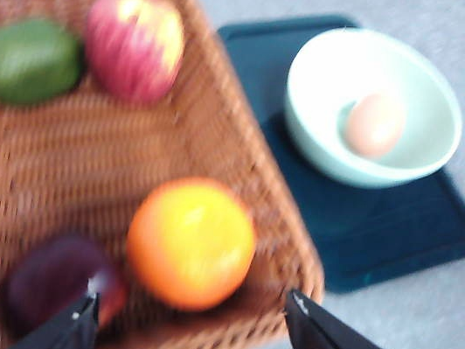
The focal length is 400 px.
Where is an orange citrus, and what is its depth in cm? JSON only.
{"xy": [191, 232], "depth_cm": 22.0}
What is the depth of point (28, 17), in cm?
30.5
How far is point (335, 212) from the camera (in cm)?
32.7
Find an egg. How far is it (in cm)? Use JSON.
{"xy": [374, 125], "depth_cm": 34.0}
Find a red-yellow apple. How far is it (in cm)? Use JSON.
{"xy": [134, 33], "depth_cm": 26.2}
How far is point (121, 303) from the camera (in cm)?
21.6
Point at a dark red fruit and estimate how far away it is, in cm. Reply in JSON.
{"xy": [50, 278], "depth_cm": 19.7}
